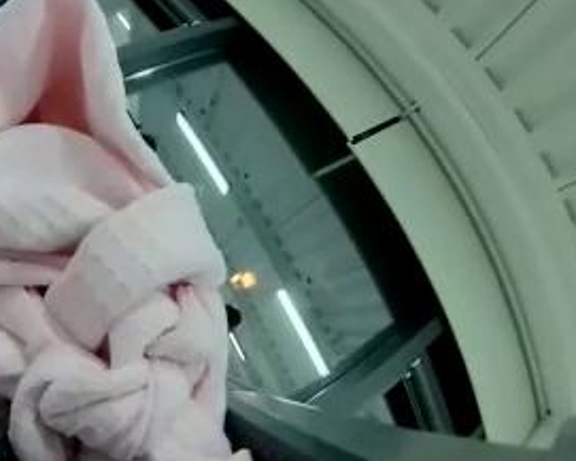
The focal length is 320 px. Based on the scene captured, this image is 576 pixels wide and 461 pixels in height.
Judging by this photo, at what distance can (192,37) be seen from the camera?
141.2 cm

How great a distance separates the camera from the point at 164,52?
1368 mm

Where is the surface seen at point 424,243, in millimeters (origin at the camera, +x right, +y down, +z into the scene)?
(591, 50, 1490)

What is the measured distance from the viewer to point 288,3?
1697 millimetres

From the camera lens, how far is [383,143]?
156.6cm

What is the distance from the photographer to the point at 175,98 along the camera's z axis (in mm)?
1610

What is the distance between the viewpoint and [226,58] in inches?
68.27

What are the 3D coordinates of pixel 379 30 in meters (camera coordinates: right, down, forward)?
(0.523, -0.981, 1.608)

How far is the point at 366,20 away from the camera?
5.322ft

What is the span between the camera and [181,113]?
161.2cm

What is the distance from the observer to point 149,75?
1.42 m
